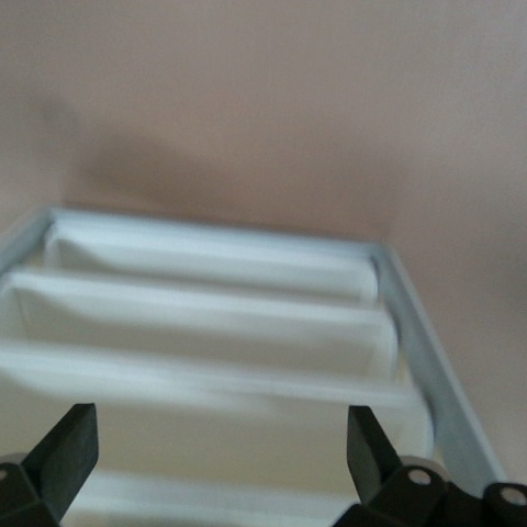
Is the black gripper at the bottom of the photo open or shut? The black gripper is open.
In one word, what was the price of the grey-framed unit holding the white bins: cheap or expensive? I can't tell its price from the photo.
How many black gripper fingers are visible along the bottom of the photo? Two fingers
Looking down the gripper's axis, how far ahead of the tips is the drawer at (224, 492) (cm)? 1.2 centimeters.
